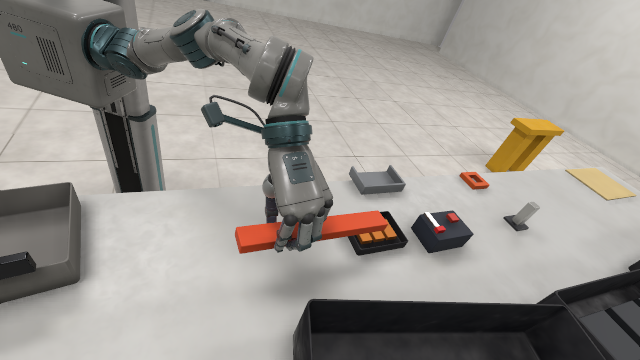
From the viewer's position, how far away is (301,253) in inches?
26.68

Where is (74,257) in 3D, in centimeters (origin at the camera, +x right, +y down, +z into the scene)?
(-43.2, 13.6, 50.6)

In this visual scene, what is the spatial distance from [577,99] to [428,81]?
2341mm

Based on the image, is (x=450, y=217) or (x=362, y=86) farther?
(x=362, y=86)

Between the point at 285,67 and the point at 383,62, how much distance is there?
214.58 inches

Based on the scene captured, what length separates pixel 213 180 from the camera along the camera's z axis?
1971mm

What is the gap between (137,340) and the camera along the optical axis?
472 millimetres

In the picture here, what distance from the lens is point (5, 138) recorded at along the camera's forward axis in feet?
5.91

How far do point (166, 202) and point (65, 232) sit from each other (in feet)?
0.62

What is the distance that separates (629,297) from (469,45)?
6898mm

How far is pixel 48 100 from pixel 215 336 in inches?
104.59

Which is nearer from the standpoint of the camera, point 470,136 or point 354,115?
point 354,115

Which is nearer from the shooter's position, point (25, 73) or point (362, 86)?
point (25, 73)

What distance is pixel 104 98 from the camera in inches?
31.50

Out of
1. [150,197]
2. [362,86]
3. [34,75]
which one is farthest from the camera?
[362,86]

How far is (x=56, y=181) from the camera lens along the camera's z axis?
5.442ft

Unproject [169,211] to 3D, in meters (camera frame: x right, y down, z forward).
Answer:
(-0.354, 0.074, 0.675)

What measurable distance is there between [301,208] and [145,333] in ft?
1.24

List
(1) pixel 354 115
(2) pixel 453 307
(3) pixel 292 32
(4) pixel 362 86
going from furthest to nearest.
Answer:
(3) pixel 292 32 → (4) pixel 362 86 → (1) pixel 354 115 → (2) pixel 453 307

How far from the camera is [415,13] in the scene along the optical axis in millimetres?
6998

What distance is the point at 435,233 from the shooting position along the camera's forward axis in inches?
29.73

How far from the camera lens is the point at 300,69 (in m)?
0.33

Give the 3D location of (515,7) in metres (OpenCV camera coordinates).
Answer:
(3.713, -3.276, 5.459)
